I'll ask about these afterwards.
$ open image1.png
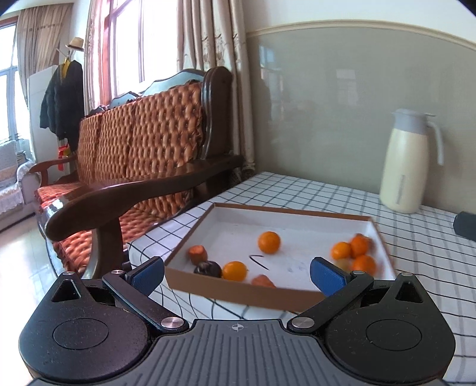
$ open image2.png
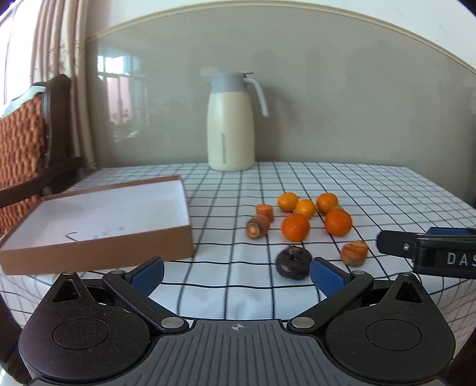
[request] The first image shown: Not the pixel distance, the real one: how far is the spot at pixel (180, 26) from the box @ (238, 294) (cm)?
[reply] 101 cm
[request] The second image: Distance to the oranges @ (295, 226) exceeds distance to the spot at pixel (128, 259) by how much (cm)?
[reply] 4 cm
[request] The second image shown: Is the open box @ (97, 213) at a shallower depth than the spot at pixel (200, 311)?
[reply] No
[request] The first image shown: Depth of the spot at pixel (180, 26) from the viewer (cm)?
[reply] 70 cm
